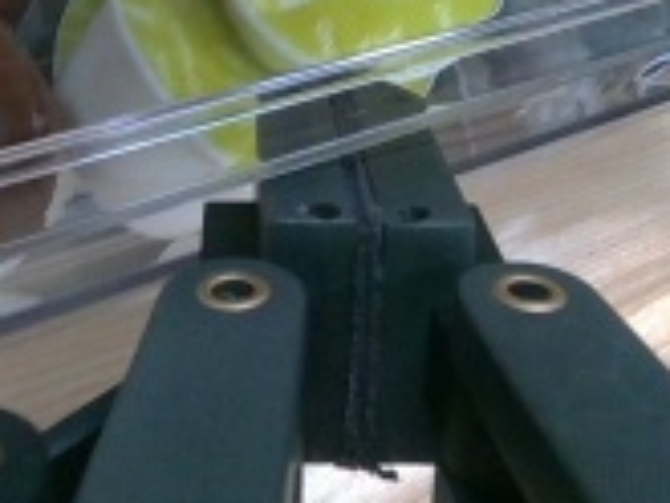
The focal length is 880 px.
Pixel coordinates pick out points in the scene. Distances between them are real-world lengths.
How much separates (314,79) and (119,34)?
1.25 inches

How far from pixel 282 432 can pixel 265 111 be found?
2.40 inches

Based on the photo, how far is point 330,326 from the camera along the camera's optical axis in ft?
0.300

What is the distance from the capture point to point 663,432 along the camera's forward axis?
6.4 cm

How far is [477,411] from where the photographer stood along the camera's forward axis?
8.0 centimetres

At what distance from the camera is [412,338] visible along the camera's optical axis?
0.092 metres

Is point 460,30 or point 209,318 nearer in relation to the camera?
point 209,318

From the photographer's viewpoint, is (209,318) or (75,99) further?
(75,99)

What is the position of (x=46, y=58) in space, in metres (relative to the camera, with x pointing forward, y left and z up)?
(0.150, 0.051, 0.034)

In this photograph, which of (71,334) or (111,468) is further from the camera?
(71,334)

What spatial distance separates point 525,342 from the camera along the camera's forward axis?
0.241ft

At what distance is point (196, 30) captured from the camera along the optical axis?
136mm

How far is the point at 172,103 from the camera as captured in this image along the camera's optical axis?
0.372 feet

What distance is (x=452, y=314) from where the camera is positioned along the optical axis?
0.080 metres

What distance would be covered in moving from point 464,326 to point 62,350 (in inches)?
5.26

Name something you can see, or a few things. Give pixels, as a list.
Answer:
- clear drawer [22,204]

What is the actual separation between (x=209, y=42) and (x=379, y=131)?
0.040m

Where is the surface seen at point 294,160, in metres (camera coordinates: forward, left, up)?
(0.101, 0.005, 0.011)
